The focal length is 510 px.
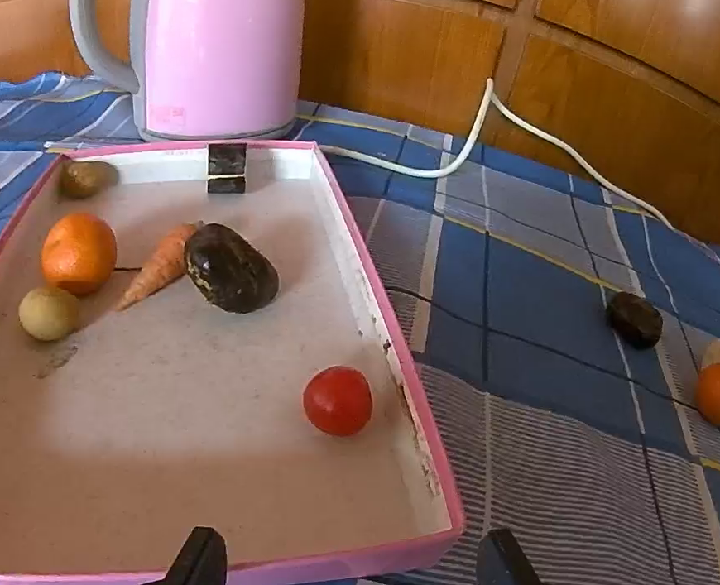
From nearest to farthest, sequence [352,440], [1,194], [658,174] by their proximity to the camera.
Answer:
[352,440], [1,194], [658,174]

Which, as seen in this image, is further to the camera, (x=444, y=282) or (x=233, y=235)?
(x=444, y=282)

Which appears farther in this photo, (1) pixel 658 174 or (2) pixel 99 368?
(1) pixel 658 174

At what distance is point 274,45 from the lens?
37.3 centimetres

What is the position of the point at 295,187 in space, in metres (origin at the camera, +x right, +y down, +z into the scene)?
(-0.044, -0.075, 0.353)

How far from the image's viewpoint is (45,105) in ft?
1.632

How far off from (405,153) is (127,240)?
0.878ft

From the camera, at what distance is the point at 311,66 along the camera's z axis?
534 mm

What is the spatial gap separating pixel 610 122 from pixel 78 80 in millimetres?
650

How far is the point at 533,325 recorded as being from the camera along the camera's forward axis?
28.6 cm

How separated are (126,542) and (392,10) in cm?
53.3

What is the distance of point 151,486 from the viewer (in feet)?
0.515

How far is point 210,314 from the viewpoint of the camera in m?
0.233

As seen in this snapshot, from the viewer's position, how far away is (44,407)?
17.4 cm

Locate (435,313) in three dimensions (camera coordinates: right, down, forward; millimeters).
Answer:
(40, 11, 269)

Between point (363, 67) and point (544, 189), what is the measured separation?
0.234 metres

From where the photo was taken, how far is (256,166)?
0.353 m

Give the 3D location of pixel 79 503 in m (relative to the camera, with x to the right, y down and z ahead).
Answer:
(-0.098, 0.069, 0.146)

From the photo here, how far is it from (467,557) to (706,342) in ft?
1.005

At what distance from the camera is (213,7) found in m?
0.331

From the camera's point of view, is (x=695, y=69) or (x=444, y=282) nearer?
(x=444, y=282)

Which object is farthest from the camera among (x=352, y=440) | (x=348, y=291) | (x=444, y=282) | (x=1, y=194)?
(x=1, y=194)

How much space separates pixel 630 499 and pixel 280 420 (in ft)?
0.527
